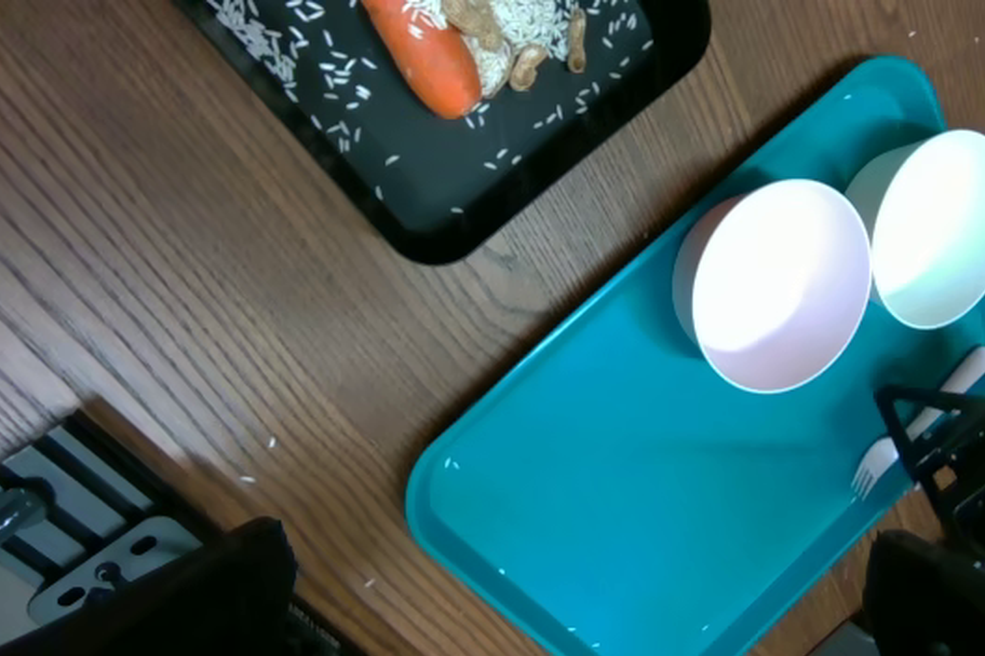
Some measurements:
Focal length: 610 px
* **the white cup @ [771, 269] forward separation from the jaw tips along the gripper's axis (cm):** 27.8
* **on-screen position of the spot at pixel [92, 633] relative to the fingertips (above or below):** below
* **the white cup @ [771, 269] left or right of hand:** right
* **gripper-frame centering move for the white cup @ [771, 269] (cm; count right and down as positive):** (11.7, 5.3)
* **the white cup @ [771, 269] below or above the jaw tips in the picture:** above
